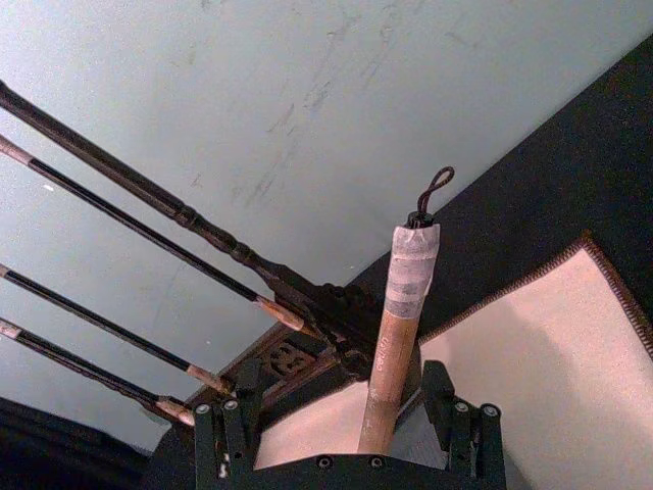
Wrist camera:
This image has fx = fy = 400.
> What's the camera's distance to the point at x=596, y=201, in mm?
251mm
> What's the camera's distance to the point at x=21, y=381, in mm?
813mm
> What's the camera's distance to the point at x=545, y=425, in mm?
202mm
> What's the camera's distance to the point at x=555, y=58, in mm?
318mm
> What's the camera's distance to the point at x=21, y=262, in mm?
573mm
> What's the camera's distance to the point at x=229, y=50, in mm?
348mm
